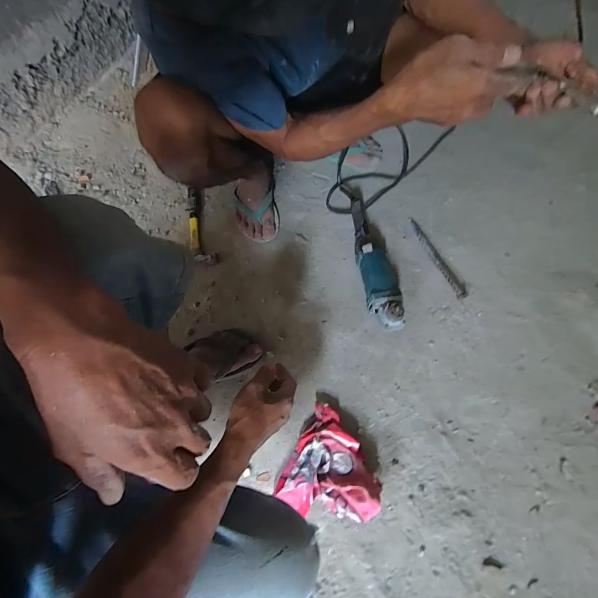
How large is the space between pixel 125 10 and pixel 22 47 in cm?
32.0

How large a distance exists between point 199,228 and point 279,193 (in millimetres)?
222

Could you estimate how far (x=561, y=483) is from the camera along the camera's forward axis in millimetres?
617

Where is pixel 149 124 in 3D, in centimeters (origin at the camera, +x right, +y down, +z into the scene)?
(-18.9, -22.0, 42.1)

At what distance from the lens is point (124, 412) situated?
18.4 cm

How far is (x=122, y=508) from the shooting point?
1.148 feet

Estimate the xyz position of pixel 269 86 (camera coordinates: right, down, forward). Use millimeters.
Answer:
(-45, -320, 500)

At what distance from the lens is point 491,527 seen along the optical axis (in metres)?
0.602

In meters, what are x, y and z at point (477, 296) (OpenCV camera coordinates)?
(0.399, -0.006, 0.747)

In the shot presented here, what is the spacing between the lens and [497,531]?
60.1cm

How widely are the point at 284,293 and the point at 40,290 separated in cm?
59.6

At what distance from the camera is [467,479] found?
2.069 feet

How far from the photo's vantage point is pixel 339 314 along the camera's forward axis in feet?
2.416

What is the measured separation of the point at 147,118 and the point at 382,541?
77.1 cm

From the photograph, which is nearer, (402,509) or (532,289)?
(402,509)

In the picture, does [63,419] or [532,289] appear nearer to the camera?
[63,419]

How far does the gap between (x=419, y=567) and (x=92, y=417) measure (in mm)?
662

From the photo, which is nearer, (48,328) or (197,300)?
(48,328)

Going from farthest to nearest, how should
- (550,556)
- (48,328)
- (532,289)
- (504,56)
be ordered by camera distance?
(532,289), (550,556), (504,56), (48,328)

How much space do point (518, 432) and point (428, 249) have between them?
0.419m

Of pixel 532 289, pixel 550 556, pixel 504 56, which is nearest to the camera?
pixel 504 56

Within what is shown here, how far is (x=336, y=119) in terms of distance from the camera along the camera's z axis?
481 mm

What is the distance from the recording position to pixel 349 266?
0.774m
